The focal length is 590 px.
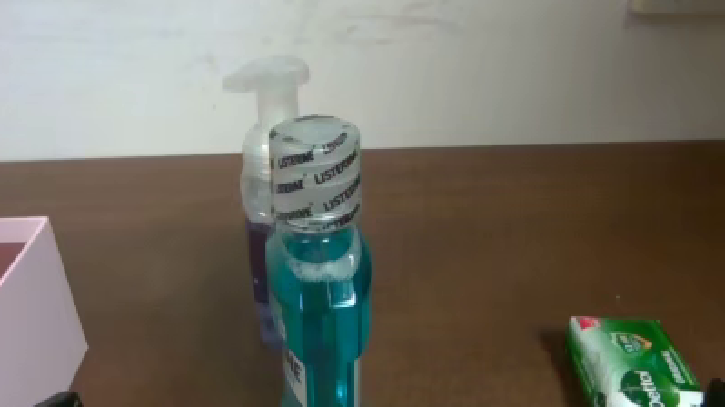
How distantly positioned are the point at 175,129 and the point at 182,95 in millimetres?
39

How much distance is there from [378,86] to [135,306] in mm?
335

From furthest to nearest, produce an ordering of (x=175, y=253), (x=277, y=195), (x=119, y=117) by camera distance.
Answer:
1. (x=119, y=117)
2. (x=175, y=253)
3. (x=277, y=195)

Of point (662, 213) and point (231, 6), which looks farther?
point (231, 6)

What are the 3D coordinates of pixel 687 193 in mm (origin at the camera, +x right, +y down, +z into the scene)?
(310, -10, 555)

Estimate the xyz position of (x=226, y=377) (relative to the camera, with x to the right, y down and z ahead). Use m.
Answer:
(-0.079, 0.101, 0.341)

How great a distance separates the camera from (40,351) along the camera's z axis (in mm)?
300

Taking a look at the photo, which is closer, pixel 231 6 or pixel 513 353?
pixel 513 353

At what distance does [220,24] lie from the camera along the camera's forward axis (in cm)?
57.0

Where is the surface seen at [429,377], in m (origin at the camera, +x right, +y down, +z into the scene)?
(0.039, 0.101, 0.340)

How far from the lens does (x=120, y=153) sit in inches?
24.52

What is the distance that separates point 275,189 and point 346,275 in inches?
1.50

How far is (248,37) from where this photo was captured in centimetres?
57.8

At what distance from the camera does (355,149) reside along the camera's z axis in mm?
200

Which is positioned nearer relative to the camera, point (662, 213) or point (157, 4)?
point (662, 213)

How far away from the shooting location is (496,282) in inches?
16.63

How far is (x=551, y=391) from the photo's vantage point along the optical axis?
0.331m

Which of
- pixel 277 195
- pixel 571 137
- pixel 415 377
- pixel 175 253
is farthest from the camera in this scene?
pixel 571 137

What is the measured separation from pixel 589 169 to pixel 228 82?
375mm

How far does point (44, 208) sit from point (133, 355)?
237mm

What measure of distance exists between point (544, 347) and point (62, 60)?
0.508 m

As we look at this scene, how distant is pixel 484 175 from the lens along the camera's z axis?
22.98 inches

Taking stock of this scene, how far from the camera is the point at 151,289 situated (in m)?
0.416
